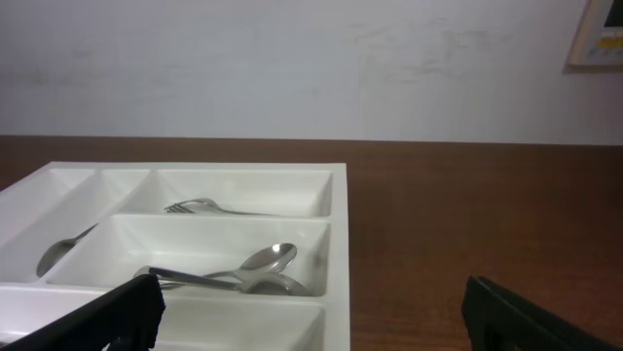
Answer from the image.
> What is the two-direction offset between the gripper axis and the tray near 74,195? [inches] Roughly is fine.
Left: 12 inches and down: 5 inches
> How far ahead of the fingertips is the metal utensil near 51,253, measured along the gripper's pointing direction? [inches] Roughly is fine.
8 inches
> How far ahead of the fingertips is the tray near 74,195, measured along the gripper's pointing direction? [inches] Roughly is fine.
11 inches
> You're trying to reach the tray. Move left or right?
Left
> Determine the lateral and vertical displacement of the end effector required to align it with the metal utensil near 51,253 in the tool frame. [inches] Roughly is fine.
Left: 11 inches and down: 6 inches
